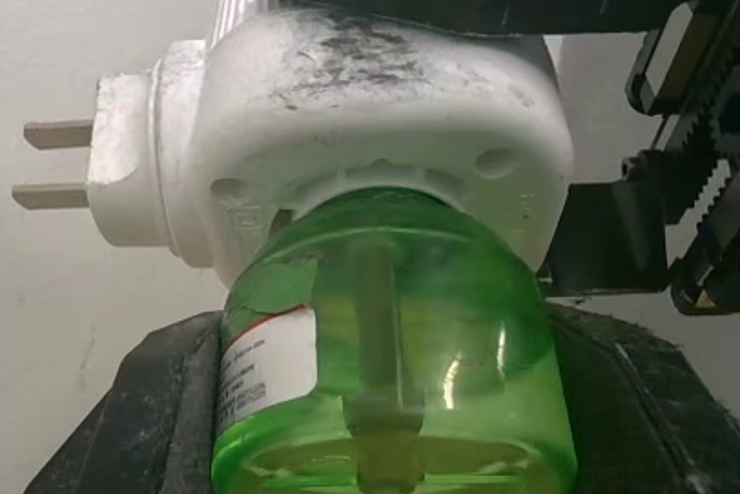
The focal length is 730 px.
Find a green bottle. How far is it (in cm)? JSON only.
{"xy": [392, 411], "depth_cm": 6.9}
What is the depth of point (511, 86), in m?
0.09
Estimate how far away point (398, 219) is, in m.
0.08
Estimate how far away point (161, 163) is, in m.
0.10
